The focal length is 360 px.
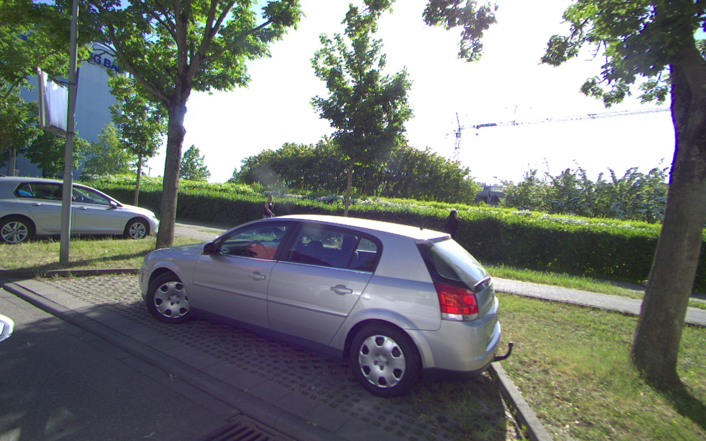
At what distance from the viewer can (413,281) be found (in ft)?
10.4

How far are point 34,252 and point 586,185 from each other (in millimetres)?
30795

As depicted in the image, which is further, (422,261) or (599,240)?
(599,240)

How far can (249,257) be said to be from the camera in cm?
421

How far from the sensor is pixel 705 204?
3.71m

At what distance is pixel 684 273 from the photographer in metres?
3.79

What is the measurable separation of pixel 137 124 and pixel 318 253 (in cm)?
1586

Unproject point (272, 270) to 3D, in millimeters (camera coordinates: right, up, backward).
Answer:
(-823, -388, -3631)

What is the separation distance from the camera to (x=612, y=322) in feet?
19.2

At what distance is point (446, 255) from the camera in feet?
13.1

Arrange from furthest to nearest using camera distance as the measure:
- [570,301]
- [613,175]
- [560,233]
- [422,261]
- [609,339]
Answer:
1. [613,175]
2. [560,233]
3. [570,301]
4. [609,339]
5. [422,261]

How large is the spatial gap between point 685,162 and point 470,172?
2928cm

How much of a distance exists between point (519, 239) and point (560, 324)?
733cm

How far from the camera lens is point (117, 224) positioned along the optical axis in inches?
378

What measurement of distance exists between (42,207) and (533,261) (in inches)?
536

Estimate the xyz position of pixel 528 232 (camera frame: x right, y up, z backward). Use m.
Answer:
(5.93, -0.08, -12.37)

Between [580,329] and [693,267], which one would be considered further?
[580,329]

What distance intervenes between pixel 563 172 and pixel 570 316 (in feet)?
81.9

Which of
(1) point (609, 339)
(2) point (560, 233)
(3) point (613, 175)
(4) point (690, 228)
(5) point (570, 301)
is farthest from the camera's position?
(3) point (613, 175)

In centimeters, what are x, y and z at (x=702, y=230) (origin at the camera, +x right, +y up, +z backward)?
(356, 0, -372)

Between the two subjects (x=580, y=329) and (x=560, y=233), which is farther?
(x=560, y=233)

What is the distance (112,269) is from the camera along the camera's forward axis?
256 inches

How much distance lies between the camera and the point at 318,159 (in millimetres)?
30482
